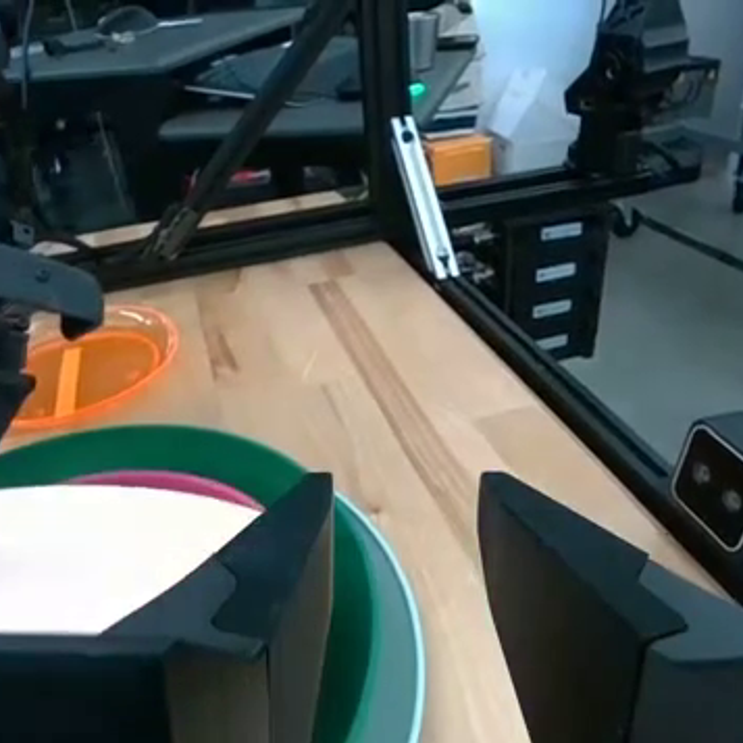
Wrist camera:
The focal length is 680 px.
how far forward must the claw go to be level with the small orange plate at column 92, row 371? 357 millimeters.
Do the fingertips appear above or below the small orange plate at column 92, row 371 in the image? Below.
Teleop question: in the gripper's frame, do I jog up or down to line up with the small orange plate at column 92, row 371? Down.
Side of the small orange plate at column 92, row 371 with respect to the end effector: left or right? Left.
